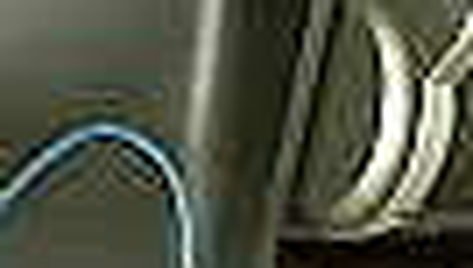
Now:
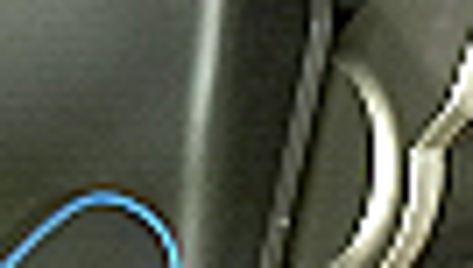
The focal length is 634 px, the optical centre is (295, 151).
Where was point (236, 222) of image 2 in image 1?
[242, 164]
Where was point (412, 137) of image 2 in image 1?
[426, 68]
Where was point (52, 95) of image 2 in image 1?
[57, 26]
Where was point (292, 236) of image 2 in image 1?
[299, 180]
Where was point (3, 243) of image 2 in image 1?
[4, 173]
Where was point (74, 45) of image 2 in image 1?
out of view
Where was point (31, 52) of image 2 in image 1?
out of view
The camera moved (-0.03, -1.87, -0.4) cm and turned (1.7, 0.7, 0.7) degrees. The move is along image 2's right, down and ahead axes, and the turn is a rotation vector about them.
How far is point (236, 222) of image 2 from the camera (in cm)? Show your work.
Same point in image 1: (242, 164)
Lens distortion: small
Corrected for the turn = (242, 164) rotated by (-1.7, -0.7, -0.7) degrees = (234, 184)
Parallax in y = 184 - 222 = -38 px
Pixels from centre = 184 - 151 = 33 px
Depth = (focal length × move down - pixels from centre × move ahead) / parallax = (634 × (-1.87) - 33 × (-0.4)) / (-38) = (-1185.58 - (-13.2)) / (-38) = -1172.38 / (-38) = 30.9 cm
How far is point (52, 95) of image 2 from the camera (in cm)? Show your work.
Same point in image 1: (57, 26)
Lens distortion: small
Corrected for the turn = (57, 26) rotated by (-1.7, -0.7, -0.7) degrees = (48, 48)
Parallax in y = 48 - 95 = -47 px
Pixels from centre = 48 - 151 = -103 px
Depth = (focal length × move down - pixels from centre × move ahead) / parallax = (634 × (-1.87) - (-103) × (-0.4)) / (-47) = (-1185.58 - 41.2) / (-47) = -1226.78 / (-47) = 26.1 cm
